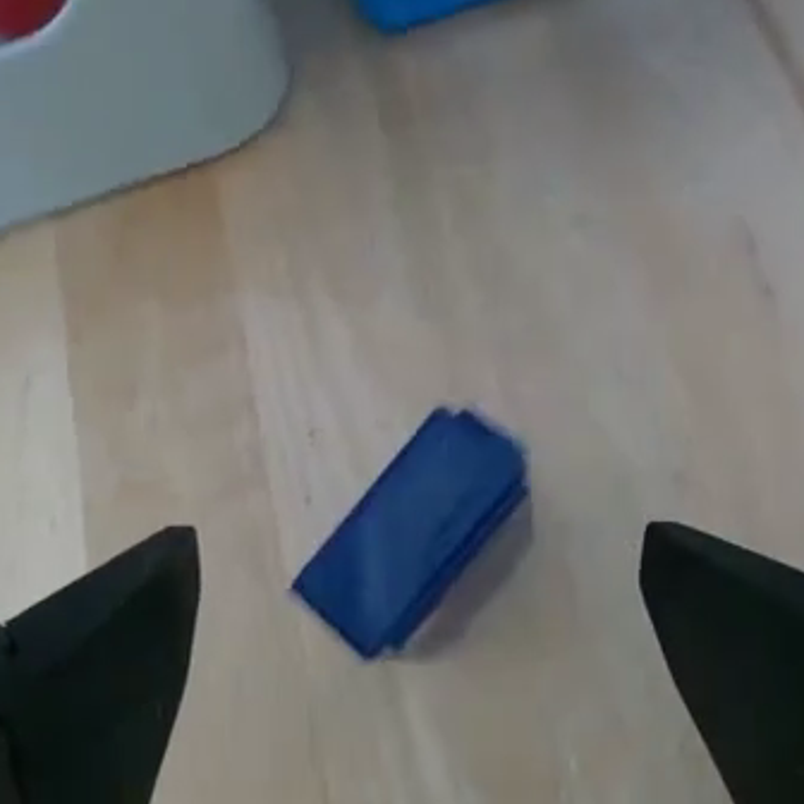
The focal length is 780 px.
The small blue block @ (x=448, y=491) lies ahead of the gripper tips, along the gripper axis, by 0.028 metres.
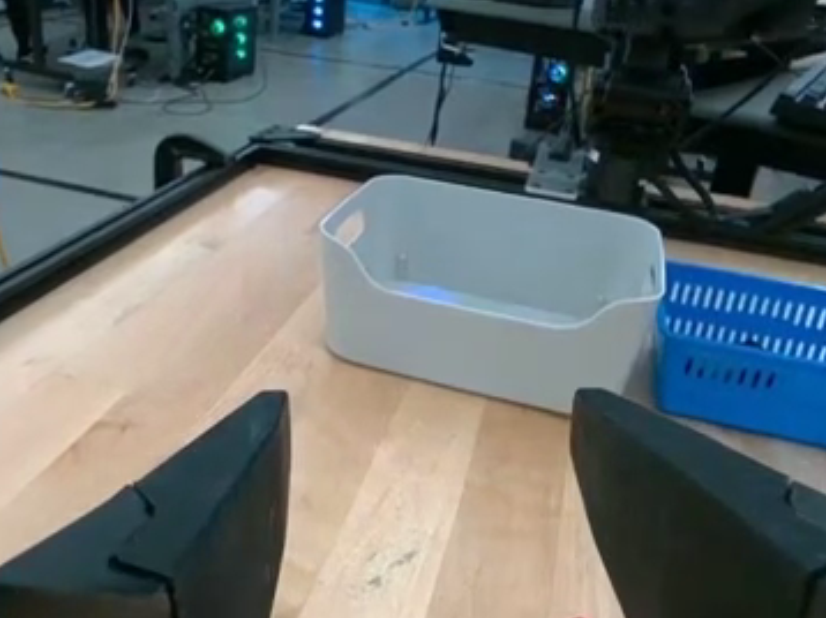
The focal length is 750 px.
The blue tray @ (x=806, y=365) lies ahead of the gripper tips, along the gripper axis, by 0.251 metres.
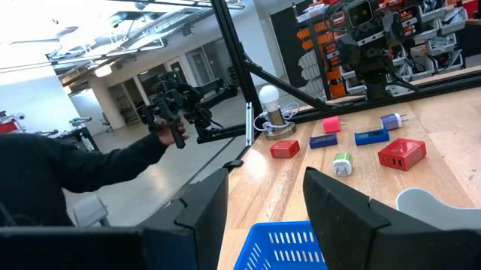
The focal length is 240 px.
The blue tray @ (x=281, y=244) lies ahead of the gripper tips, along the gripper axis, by 0.129 metres.
